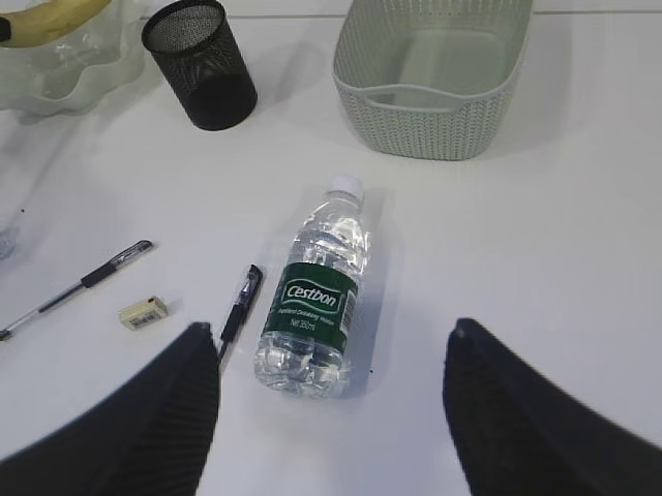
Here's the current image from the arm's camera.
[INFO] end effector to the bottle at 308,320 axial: 18.6 centimetres
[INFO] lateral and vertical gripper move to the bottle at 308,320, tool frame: 1.0 centimetres to the left, then 12.5 centimetres down
